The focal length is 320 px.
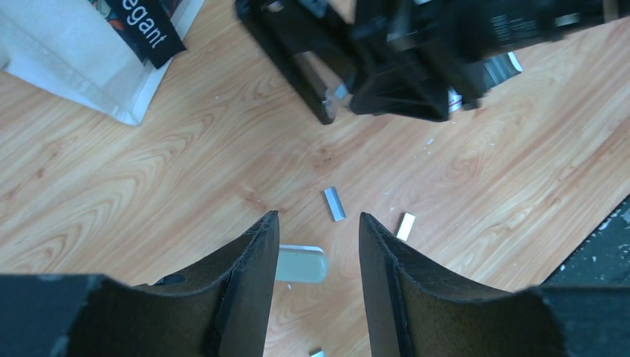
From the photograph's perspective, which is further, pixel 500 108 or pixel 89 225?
pixel 500 108

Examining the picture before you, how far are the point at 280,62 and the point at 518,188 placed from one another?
32.4 centimetres

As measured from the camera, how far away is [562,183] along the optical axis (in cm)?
38.8

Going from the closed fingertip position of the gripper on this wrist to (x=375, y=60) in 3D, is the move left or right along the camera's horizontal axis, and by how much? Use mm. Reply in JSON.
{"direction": "right", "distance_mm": 30}

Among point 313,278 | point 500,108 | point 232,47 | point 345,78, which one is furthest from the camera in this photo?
point 500,108

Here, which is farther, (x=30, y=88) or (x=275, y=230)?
(x=30, y=88)

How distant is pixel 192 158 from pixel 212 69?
99 millimetres

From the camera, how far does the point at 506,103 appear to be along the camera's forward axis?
0.388 m

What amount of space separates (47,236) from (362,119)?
34.2cm

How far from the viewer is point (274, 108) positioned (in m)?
0.351

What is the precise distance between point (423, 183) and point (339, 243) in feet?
0.389

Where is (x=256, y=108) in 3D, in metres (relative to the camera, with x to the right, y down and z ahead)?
(-0.070, -0.080, 0.349)

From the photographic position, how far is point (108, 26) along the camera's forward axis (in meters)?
0.245

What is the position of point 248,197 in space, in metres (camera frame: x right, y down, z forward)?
(-0.076, 0.017, 0.339)

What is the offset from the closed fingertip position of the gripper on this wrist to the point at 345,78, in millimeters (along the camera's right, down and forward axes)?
(18, -88, 69)

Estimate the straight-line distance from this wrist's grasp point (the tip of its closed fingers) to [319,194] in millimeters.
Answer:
199

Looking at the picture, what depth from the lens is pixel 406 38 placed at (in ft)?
0.440

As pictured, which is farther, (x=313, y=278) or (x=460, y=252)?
(x=460, y=252)

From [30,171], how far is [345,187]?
0.317 m

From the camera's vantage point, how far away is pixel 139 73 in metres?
0.306

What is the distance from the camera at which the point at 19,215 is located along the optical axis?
0.309m

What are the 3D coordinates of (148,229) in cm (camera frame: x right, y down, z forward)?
(-17.5, 4.8, 32.3)

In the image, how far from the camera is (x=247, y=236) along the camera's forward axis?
0.109 metres

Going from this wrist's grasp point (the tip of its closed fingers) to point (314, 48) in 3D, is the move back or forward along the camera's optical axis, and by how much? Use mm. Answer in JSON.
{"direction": "forward", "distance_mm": 46}

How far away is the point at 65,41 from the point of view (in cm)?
22.4

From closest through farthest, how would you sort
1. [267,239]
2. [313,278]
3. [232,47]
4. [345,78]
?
[267,239] < [345,78] < [313,278] < [232,47]

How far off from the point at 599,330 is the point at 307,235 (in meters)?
0.317
